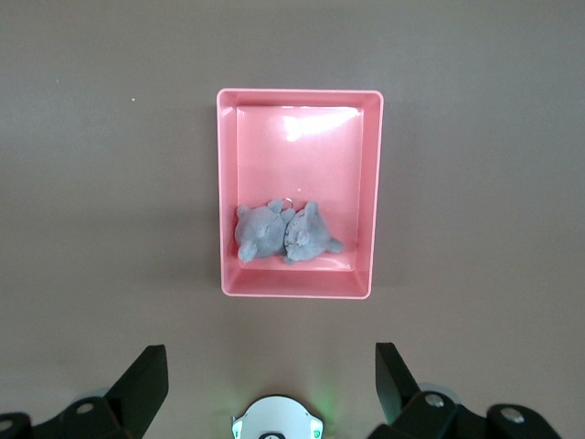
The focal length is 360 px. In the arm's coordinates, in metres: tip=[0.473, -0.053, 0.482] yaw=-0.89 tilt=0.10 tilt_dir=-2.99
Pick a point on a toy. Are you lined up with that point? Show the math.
Toy: at (279, 234)
Going straight down, the gripper lands at: (299, 200)
Gap right in the picture ≈ -0.032 m
Gap up in the picture ≈ -0.050 m
Picture right, in the arm's axes = (cos(yaw), sin(yaw)) = (cos(-0.89), sin(-0.89)) = (0.629, -0.777)
Picture up, in the arm's axes = (-sin(yaw), cos(yaw)) = (0.777, 0.629)
Move = gap right · picture right + gap up · picture up = -0.032 · (0.629, -0.777) + (-0.050) · (0.777, 0.629) = (-0.059, -0.007) m
New position = tip + move = (0.473, -0.053) + (-0.059, -0.007) = (0.414, -0.060) m
Distance to move = √((-0.059)² + (-0.007)²) = 0.059 m
Lined up (within 0.02 m)? 0.059 ≥ 0.02, so no
